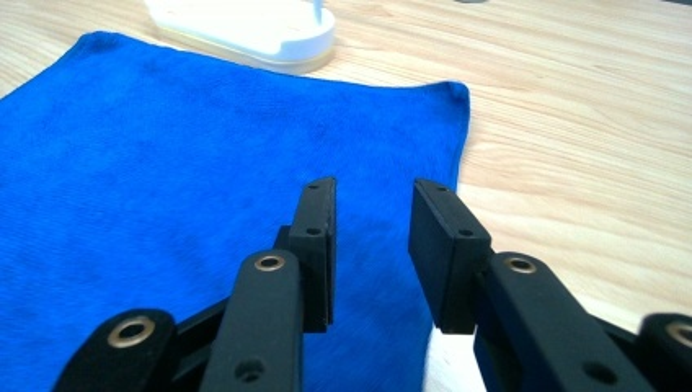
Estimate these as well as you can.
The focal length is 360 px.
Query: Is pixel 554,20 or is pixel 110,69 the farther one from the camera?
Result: pixel 554,20
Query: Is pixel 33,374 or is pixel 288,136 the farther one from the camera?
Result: pixel 288,136
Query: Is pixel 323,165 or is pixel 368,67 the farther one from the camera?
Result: pixel 368,67
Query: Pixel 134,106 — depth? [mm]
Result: 233
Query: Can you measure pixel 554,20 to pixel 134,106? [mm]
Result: 361
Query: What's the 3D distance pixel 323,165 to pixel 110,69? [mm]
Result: 185
